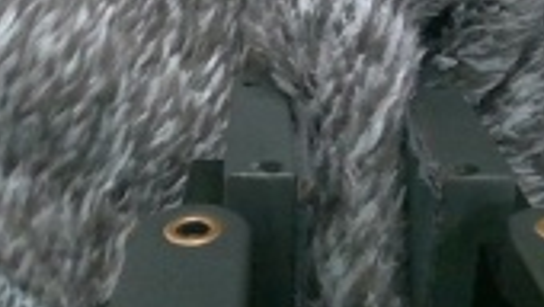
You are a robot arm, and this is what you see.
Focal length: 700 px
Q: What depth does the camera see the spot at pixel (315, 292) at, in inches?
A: 3.7 in
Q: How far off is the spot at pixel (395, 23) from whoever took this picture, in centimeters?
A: 9.9 cm
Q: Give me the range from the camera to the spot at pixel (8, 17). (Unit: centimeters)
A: 11.4 cm
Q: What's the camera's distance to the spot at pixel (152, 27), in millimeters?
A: 118 mm
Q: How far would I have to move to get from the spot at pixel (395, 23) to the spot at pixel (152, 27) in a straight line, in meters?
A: 0.043 m
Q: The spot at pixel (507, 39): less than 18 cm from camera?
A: yes
